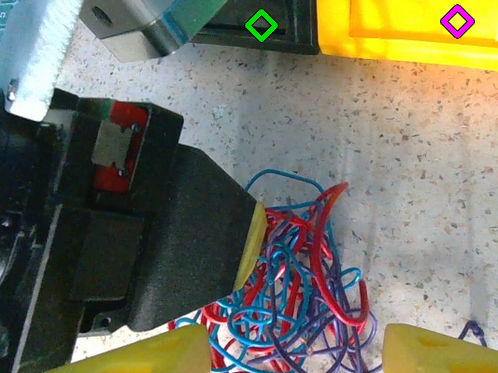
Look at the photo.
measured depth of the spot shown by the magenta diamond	14.2 centimeters
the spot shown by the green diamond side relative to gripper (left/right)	left
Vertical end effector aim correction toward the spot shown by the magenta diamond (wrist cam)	up
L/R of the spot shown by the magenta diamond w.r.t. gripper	right
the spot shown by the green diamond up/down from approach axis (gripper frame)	7.3 centimeters up
